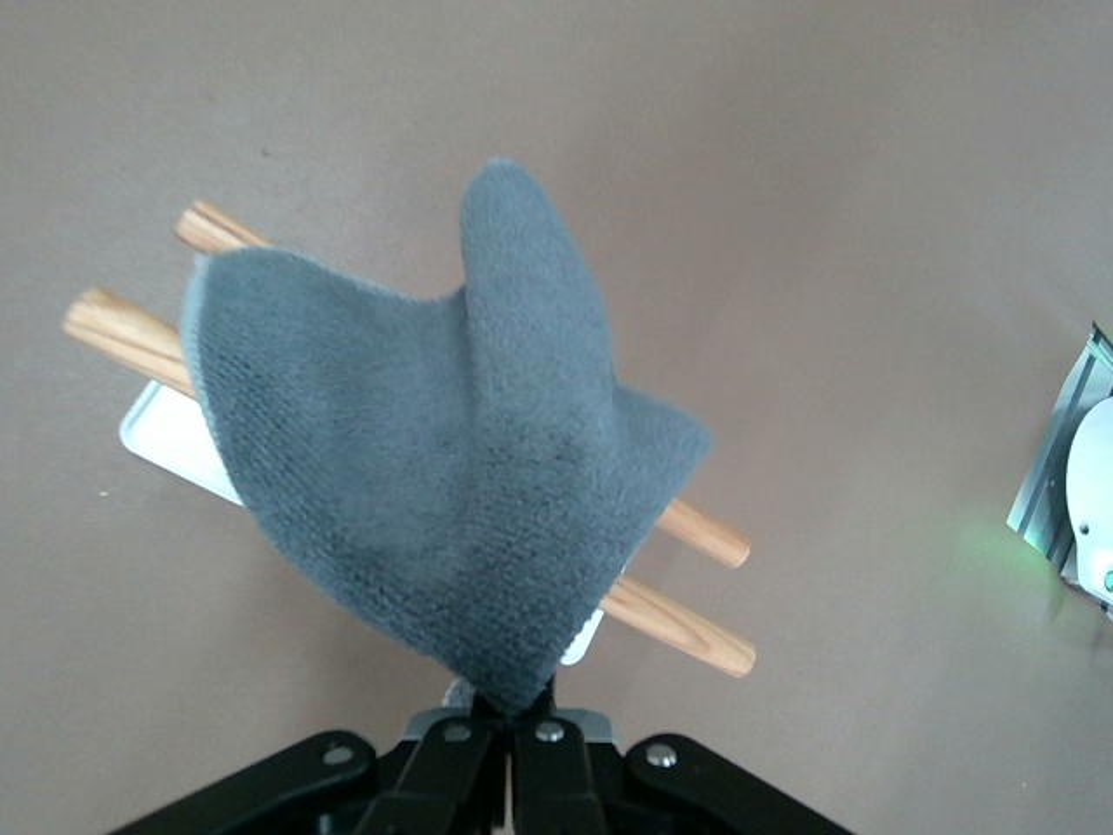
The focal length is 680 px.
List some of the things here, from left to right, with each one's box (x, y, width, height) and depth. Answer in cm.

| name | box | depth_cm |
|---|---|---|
| wooden drying rack | [63, 202, 693, 475] | 16.0 |
| white metal device | [120, 383, 483, 283] | 27.7 |

